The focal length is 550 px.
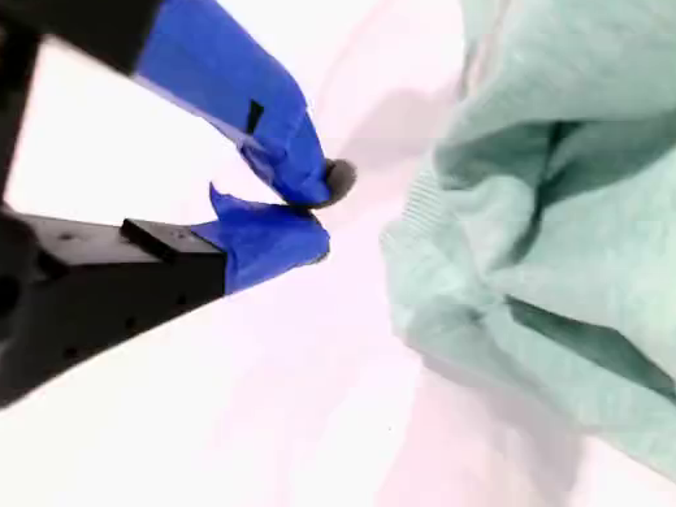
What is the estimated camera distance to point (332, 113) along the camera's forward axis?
232 millimetres

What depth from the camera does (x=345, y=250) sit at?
20.2 centimetres

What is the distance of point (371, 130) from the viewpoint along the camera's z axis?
211 mm

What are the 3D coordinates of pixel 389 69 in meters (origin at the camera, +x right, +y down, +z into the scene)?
(0.020, -0.078, 0.214)

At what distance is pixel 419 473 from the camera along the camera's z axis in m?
0.154

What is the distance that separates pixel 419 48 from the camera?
205mm

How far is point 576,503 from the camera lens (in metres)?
0.123

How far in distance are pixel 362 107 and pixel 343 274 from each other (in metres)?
0.075

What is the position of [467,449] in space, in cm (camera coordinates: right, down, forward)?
(3.4, 5.6, 14.5)

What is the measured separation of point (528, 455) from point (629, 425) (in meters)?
0.026

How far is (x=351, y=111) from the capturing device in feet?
0.734

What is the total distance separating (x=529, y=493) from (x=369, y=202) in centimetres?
11.2

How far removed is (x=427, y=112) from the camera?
19.2cm

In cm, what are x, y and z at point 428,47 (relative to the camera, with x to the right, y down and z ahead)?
(3.3, -8.2, 20.1)

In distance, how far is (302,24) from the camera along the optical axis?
271 millimetres
